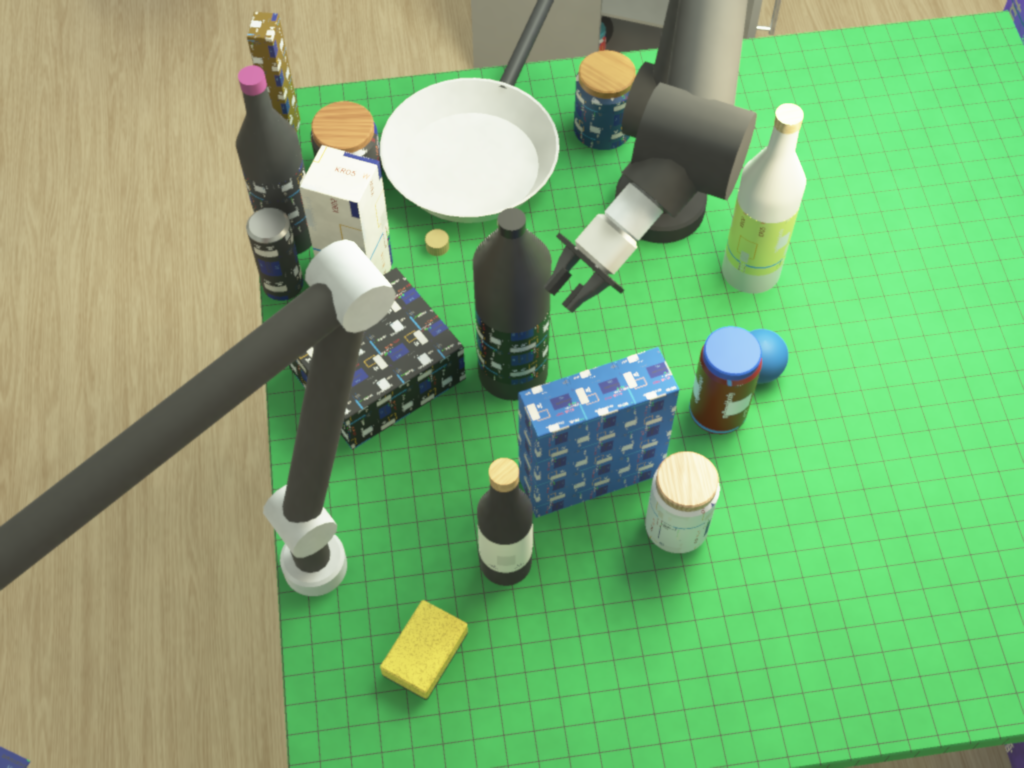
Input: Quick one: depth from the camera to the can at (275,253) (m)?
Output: 1.70m
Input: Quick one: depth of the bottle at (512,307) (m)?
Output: 1.54m
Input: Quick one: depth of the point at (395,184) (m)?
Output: 1.83m
